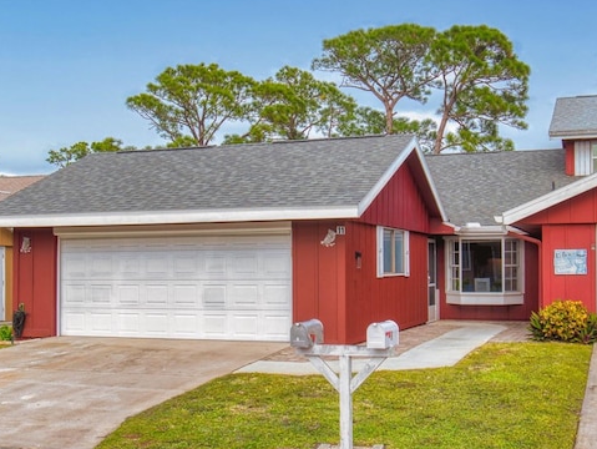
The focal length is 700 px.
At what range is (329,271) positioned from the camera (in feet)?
38.8

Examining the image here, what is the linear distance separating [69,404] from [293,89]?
27.4m

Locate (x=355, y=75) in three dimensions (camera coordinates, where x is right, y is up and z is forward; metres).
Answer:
(2.64, 6.86, 32.38)

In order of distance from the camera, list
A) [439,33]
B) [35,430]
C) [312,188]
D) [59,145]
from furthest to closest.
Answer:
[59,145] > [439,33] > [312,188] > [35,430]

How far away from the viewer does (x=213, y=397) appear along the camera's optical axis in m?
7.93

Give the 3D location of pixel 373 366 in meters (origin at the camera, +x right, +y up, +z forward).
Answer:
(0.62, -1.17, 5.72)

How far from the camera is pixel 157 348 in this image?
11689 mm

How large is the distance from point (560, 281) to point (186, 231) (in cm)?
695

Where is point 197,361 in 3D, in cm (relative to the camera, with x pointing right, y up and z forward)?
(-153, -207, 1044)

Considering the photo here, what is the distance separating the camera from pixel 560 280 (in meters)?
12.9

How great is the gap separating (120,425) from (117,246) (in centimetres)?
681

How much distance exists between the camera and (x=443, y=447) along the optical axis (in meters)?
5.87

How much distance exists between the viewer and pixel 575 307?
12151 millimetres

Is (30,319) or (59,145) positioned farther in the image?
(59,145)

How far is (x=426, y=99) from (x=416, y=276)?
1743 centimetres

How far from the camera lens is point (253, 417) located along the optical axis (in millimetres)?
7018

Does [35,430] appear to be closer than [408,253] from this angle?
Yes

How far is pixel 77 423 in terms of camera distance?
7.07m

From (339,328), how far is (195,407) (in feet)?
15.0

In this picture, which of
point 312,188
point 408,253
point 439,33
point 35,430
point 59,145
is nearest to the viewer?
point 35,430

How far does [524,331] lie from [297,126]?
2117cm

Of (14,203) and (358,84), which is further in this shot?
(358,84)

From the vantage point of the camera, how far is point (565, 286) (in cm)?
1281
